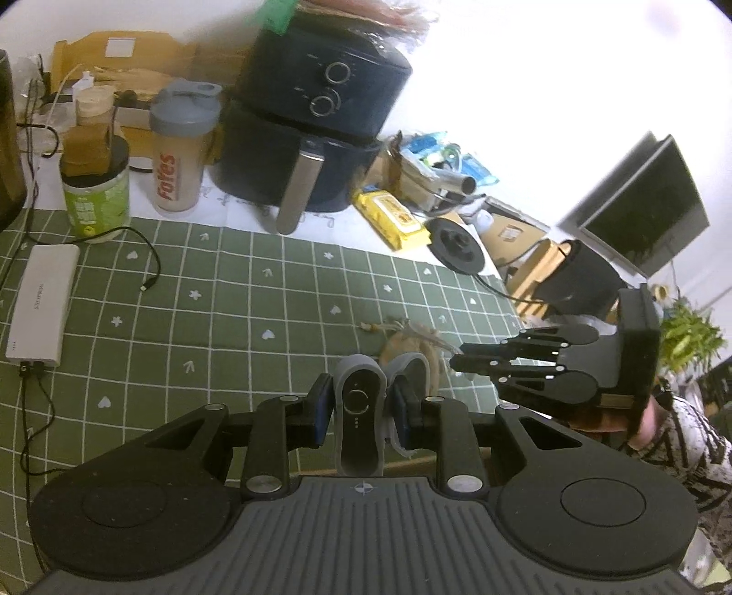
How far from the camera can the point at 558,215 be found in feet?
3.764

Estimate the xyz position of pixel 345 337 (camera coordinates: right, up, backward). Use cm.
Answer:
(-2.4, -4.4, -45.9)

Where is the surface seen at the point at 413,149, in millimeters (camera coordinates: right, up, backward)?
(93, 285, -574)

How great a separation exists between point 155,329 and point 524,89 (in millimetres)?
991

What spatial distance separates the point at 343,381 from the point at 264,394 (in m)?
0.271

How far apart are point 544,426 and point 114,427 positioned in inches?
14.64

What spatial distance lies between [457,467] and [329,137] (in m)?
0.472

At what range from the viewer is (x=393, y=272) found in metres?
0.572

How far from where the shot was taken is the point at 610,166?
0.925 m

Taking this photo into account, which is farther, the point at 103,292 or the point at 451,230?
the point at 451,230

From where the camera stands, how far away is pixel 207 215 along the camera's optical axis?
464mm

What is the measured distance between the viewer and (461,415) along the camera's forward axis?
0.295 ft

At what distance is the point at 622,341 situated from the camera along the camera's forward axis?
19.6 cm

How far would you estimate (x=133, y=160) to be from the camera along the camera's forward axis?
449 millimetres

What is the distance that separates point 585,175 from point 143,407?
1.365m

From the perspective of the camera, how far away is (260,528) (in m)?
0.047

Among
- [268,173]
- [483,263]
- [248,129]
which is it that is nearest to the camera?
[248,129]

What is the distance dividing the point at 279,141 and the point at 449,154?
1.087 ft

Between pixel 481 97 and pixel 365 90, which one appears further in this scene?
pixel 481 97

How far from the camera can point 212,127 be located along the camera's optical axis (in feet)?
1.136

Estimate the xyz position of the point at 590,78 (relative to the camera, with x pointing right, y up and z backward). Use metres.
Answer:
(0.660, 0.658, -0.650)

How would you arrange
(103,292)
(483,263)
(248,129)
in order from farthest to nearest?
(483,263) → (248,129) → (103,292)

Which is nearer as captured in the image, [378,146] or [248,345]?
[248,345]
